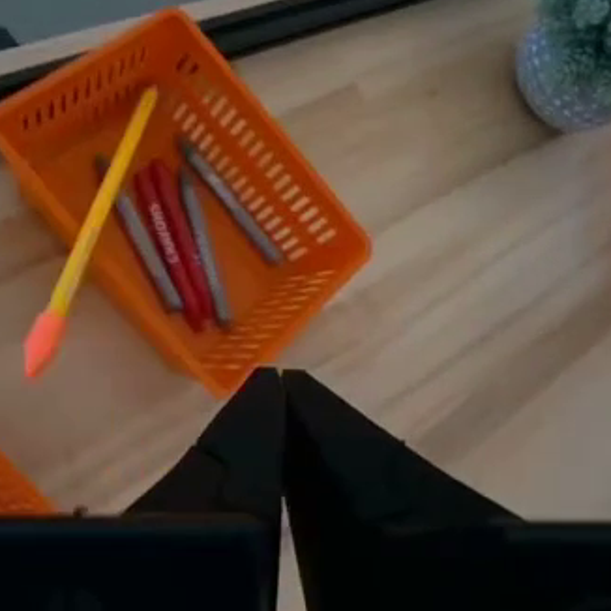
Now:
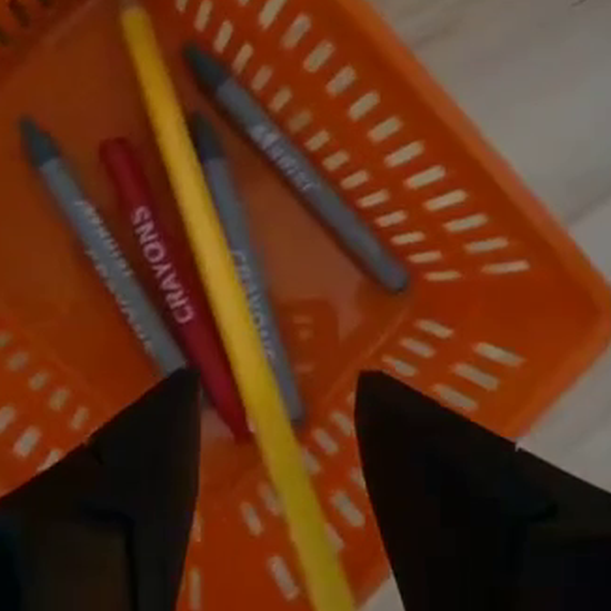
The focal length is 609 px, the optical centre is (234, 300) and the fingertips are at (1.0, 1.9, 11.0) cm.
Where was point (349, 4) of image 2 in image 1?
[264, 117]
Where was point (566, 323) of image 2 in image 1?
[352, 254]
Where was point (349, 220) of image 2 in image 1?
[253, 225]
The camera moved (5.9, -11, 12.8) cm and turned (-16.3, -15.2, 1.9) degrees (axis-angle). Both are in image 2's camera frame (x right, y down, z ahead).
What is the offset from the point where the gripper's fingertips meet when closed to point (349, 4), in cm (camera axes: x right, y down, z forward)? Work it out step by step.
Match in image 1: (264, 117)
Lens distortion: small
Without the rotation = (264, 117) rotated by (16.3, 15.2, -1.9) degrees = (440, -118)
Disparity in y = -118 − 4 = -122 px
Pixels from centre = -118 − 300 = -418 px
Depth = (focal length × move down − pixels from centre × move ahead) ÷ disparity = (609 × (-11) − (-418) × 12.8) ÷ (-122) = (-6699 − (-5350.4)) ÷ (-122) = -1348.6 ÷ (-122) = 11.1 cm
Right of the camera = (x − centre x) × depth ÷ focal length = (349 − 234) × 11.1 ÷ 609 = 2.1 cm
Down from the camera = (y − centre y) × depth ÷ focal length = (4 − 300) × 11.1 ÷ 609 = -5.4 cm
Offset = (right, down, depth) − fingertips = (2.1, -5.4, 11.1) − (1.0, 1.9, 11.0) = (1.1, -7.3, 0.1) cm
Between the fingers? no
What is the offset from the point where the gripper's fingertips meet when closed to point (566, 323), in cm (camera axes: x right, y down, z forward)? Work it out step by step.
Match in image 1: (352, 254)
Lens distortion: small
Without the rotation = (352, 254) rotated by (16.3, 15.2, -1.9) degrees = (545, 48)
Disparity in y = 48 − 323 = -275 px
Pixels from centre = 48 − 300 = -252 px
Depth = (focal length × move down − pixels from centre × move ahead) ÷ disparity = (609 × (-11) − (-252) × 12.8) ÷ (-275) = (-6699 − (-3225.6)) ÷ (-275) = -3473.4 ÷ (-275) = 12.6 cm
Right of the camera = (x − centre x) × depth ÷ focal length = (566 − 234) × 12.6 ÷ 609 = 6.9 cm
Down from the camera = (y − centre y) × depth ÷ focal length = (323 − 300) × 12.6 ÷ 609 = 0.5 cm
Offset = (right, down, depth) − fingertips = (6.9, 0.5, 12.6) − (1.0, 1.9, 11.0) = (5.9, -1.4, 1.6) cm
Between the fingers? no
